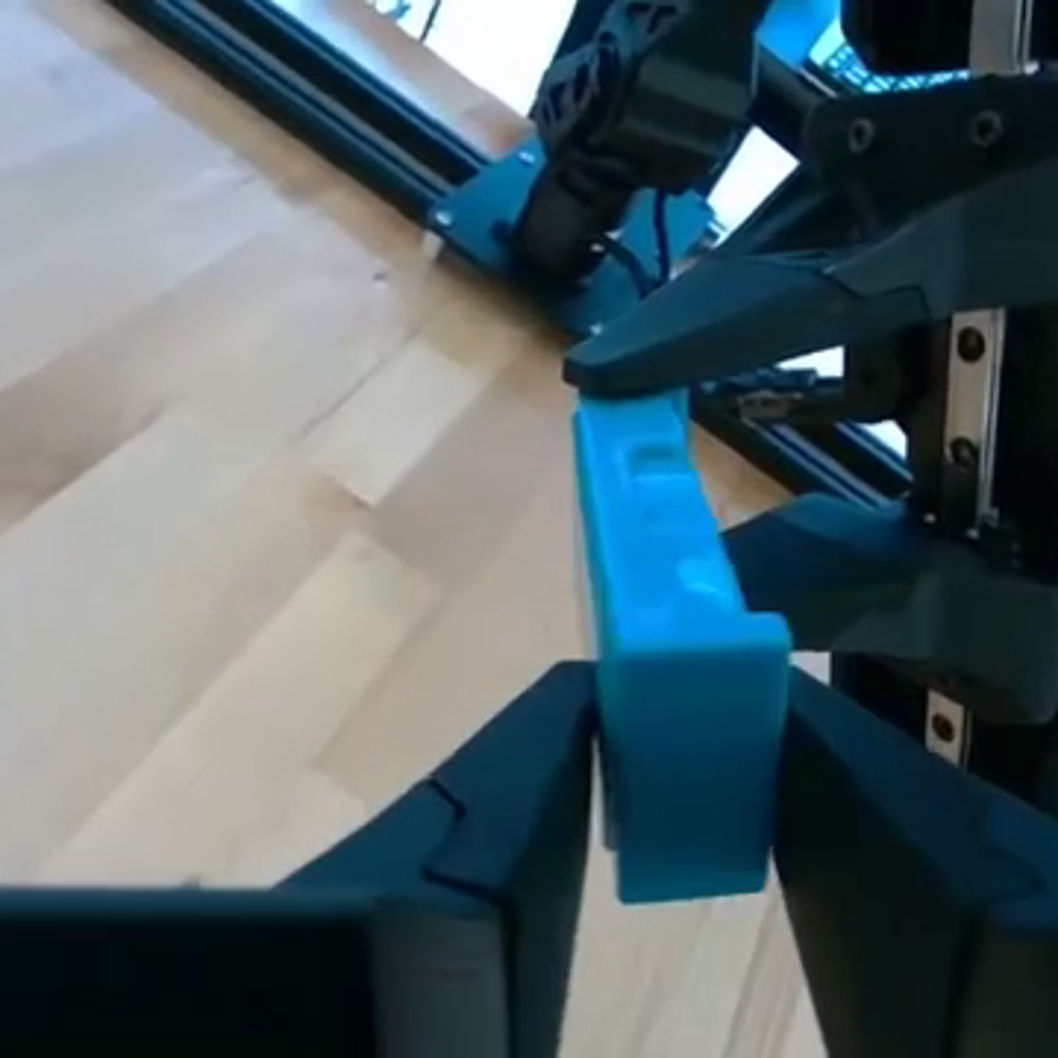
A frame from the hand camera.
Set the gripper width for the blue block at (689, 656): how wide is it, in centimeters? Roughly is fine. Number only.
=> 2
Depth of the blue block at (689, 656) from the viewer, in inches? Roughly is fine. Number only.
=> 3
